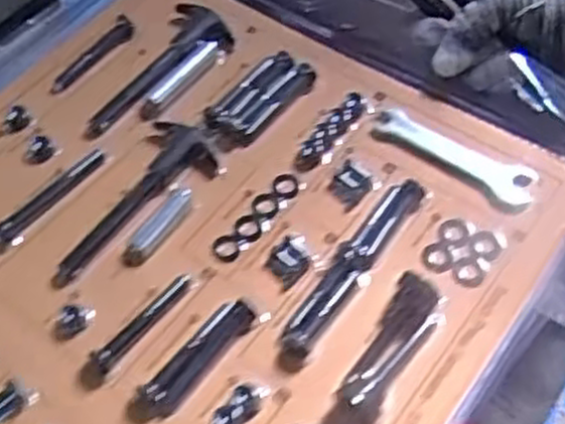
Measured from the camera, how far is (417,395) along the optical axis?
0.45 meters

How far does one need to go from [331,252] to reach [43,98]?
243 millimetres

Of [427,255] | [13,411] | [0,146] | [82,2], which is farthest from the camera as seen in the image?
[82,2]

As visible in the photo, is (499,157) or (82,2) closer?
(499,157)

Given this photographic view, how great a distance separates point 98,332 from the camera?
47.6cm

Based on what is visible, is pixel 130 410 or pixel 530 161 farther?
pixel 530 161

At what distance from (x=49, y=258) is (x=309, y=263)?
16.6 cm

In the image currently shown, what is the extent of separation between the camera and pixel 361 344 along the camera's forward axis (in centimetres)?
47.0

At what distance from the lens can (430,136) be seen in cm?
54.5

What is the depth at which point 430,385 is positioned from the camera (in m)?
0.45

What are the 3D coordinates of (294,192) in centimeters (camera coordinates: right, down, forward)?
(0.8, -1.3, 53.6)

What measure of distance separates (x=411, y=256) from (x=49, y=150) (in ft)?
0.85

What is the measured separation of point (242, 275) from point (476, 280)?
0.14 m

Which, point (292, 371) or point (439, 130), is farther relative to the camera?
point (439, 130)

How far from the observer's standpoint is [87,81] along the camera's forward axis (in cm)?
58.7

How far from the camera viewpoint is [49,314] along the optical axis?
48.4 cm

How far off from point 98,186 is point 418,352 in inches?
9.33

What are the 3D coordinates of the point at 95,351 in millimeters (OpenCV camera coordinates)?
(-109, 82, 458)

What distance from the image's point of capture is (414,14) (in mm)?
585

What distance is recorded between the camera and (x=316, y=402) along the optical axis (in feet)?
1.48

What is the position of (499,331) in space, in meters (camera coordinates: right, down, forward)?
(0.128, 0.071, 0.472)

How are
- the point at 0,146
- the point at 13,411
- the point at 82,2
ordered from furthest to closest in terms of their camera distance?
the point at 82,2 > the point at 0,146 > the point at 13,411

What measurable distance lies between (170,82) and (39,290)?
7.21 inches
